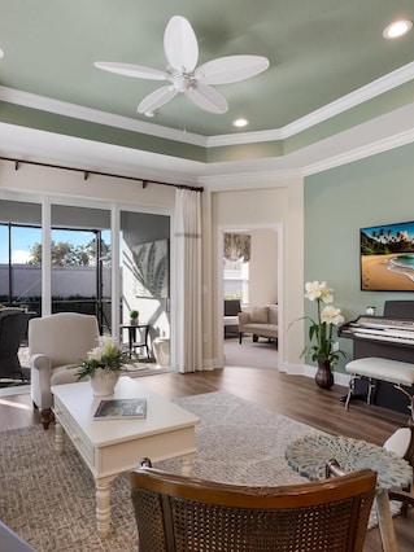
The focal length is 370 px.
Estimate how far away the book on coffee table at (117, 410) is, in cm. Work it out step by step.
Opposite edges: (96, 409), (147, 408)
Physical span ≈ 33.1 cm
Span in the image = √((147 - 96)² + (409 - 408)²) = 51 px
Depth = focal length · physical span / span in the image = 370 · 33.1 / 51 = 240.1 cm
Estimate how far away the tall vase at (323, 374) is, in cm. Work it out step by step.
Opposite edges: (325, 359), (324, 389)
Physical span ≈ 37.2 cm
Span in the image = √((325 - 324)² + (389 - 359)²) = 30 px
Depth = focal length · physical span / span in the image = 370 · 37.2 / 30 = 458.8 cm
